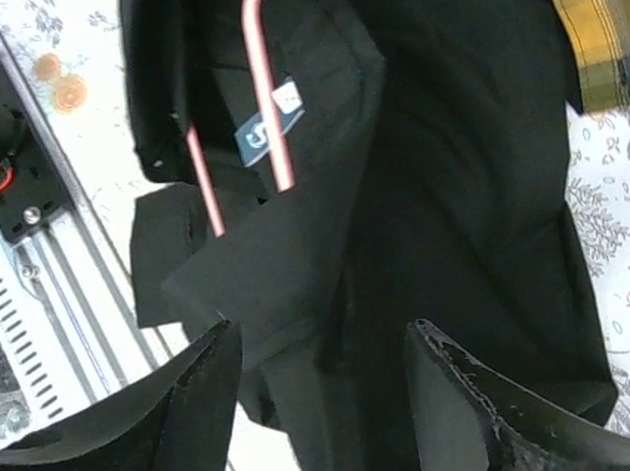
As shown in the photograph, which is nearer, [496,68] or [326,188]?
[326,188]

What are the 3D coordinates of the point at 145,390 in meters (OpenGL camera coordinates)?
(-0.028, -0.025, -0.094)

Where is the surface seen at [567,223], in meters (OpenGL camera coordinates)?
(0.164, 0.008, -0.373)

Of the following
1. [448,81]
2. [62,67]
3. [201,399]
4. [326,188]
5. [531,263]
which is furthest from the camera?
[62,67]

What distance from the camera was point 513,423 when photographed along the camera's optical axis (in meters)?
0.077

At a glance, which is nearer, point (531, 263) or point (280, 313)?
point (280, 313)

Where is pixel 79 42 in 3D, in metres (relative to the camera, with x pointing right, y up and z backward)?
(-0.221, 0.182, -0.550)

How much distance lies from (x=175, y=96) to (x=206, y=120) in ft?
0.051

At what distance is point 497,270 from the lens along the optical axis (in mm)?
360

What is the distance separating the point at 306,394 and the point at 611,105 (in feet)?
1.155

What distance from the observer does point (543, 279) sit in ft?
1.208

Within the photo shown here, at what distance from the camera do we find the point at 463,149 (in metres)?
0.359

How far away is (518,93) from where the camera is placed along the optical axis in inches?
14.19

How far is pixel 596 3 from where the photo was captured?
389mm

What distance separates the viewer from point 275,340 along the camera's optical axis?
17.0cm

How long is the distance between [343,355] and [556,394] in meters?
0.226

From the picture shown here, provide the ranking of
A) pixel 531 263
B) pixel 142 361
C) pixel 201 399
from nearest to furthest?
pixel 201 399 → pixel 531 263 → pixel 142 361

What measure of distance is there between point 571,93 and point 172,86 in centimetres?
31.7

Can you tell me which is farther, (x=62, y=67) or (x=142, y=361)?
(x=62, y=67)

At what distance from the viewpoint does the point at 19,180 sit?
52.3cm

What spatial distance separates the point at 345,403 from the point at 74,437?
0.103 metres

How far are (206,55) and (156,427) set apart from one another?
18.5 centimetres

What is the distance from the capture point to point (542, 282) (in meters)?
0.367
